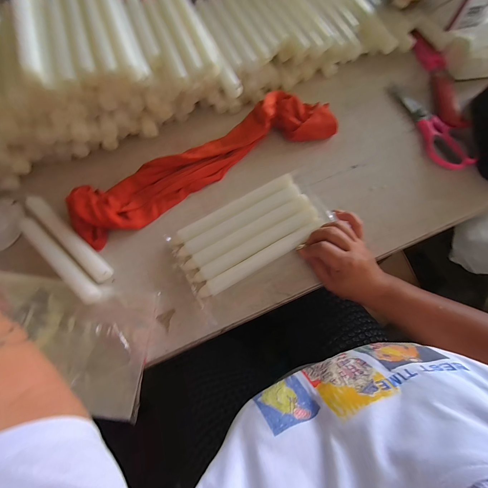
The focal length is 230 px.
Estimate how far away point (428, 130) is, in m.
0.397
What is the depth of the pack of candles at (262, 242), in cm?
34.7
